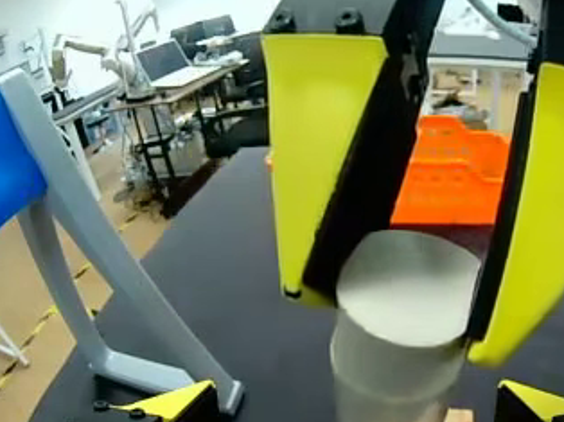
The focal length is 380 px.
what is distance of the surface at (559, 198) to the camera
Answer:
Depth: 6.1 cm.
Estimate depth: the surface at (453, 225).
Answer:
Somewhere near 41.0 cm.
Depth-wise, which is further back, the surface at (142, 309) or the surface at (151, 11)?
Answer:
The surface at (151, 11) lies farther out.
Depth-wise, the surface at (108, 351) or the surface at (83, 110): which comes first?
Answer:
It looks like the surface at (108, 351) is nearer.
